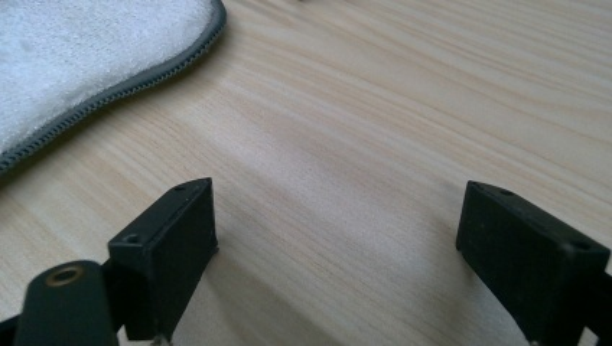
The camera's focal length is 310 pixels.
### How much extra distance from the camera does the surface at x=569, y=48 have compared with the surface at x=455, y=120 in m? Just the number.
0.021

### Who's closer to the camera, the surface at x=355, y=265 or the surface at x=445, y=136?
surface at x=355, y=265

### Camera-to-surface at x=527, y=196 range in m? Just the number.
0.109

